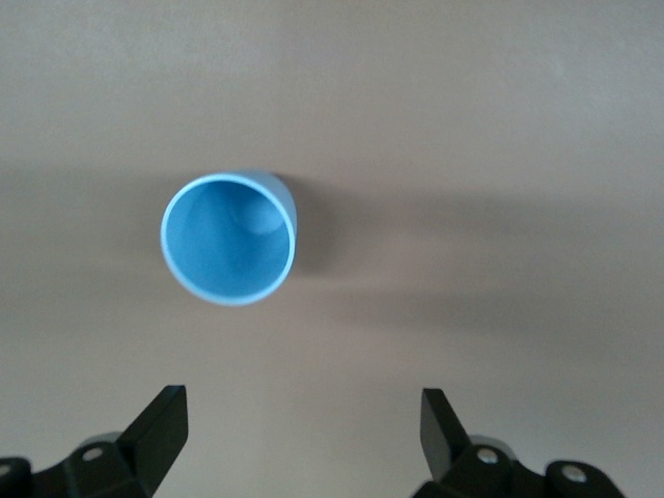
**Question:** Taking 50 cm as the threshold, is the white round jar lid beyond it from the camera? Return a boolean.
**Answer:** This photo doesn't show any white round jar lid.

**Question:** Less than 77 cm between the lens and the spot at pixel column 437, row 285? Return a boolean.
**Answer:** True

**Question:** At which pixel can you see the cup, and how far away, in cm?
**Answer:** column 229, row 240, 31.7 cm

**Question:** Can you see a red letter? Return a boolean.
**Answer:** False

